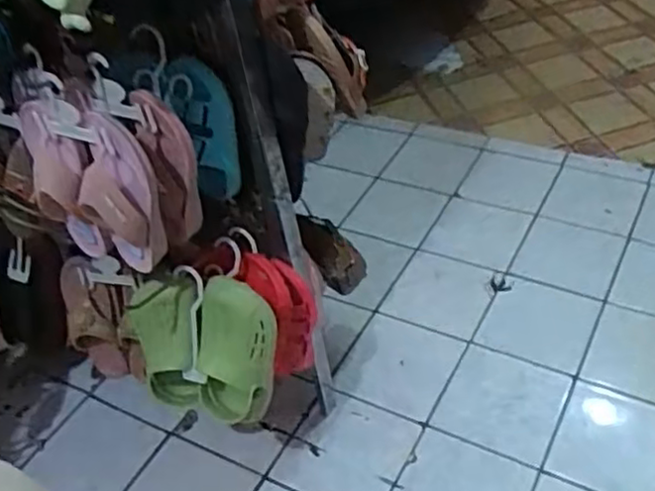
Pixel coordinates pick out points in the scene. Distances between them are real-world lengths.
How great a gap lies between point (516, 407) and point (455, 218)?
502 millimetres

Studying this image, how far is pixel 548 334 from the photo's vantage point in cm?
131.2

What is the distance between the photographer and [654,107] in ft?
5.993

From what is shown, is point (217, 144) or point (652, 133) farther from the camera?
point (652, 133)

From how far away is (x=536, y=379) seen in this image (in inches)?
49.16

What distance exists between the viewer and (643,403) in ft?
3.878

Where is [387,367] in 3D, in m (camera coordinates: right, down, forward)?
(0.110, 0.222, 1.277)

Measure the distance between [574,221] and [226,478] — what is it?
91.0 centimetres

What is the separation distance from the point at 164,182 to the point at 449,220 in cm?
91.0

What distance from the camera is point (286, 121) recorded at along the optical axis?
32.94 inches

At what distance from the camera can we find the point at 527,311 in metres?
1.355

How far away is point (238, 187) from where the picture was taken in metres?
0.911

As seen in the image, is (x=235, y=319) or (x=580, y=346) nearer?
(x=235, y=319)

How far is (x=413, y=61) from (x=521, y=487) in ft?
4.099

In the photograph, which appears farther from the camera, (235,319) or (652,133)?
(652,133)

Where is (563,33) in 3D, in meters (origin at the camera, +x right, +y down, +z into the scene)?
(0.765, -0.689, 2.266)

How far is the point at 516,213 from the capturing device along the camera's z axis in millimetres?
1555

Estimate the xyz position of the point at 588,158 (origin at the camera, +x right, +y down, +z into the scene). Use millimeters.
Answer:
(625, -208, 1673)

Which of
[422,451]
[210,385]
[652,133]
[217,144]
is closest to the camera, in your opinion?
[217,144]

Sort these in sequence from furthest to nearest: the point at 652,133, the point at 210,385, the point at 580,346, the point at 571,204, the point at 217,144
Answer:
the point at 652,133
the point at 571,204
the point at 580,346
the point at 210,385
the point at 217,144

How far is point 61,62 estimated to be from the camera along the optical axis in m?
0.878

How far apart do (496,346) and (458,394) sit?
0.135 meters

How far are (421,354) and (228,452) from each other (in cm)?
38.3
